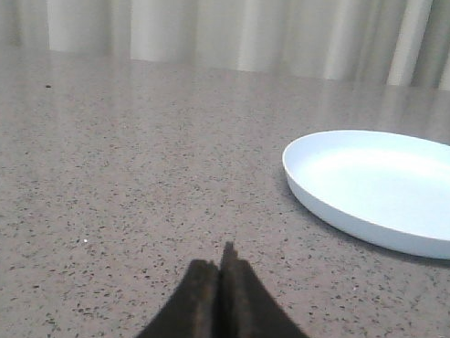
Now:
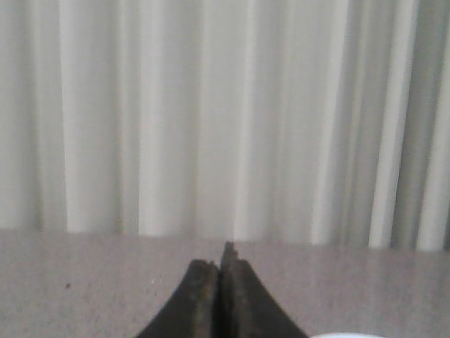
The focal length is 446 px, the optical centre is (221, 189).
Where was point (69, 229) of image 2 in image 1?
[52, 45]
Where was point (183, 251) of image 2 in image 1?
[181, 73]
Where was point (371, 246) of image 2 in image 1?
[390, 83]
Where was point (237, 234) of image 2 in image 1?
[242, 64]
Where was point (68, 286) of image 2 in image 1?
[48, 87]
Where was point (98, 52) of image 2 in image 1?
out of view
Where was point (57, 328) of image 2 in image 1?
[35, 115]
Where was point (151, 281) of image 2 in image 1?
[144, 91]
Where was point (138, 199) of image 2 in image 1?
[130, 16]
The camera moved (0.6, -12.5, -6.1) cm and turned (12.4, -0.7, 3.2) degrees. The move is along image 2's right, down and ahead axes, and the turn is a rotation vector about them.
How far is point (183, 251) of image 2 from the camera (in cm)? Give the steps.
Same point in image 1: (181, 73)
Lens distortion: small
With the camera's turn undone = (181, 73) rotated by (-12.4, 0.7, -3.2) degrees = (184, 174)
Disparity in y = 174 - 251 = -77 px
Pixels from centre = 174 - 189 = -15 px
Depth = (focal length · move down - pixels from centre · move ahead) / disparity = (446 · (-12.5) - (-15) · (-6.1)) / (-77) = (-5575 - 91.5) / (-77) = -5666.5 / (-77) = 73.6 cm
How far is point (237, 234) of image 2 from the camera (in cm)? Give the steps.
Same point in image 1: (242, 64)
Lens distortion: small
With the camera's turn undone = (242, 64) rotated by (-12.4, 0.7, -3.2) degrees = (243, 162)
Disparity in y = 162 - 234 = -72 px
Pixels from centre = 162 - 189 = -27 px
Depth = (focal length · move down - pixels from centre · move ahead) / disparity = (446 · (-12.5) - (-27) · (-6.1)) / (-72) = (-5575 - 164.7) / (-72) = -5739.7 / (-72) = 79.7 cm
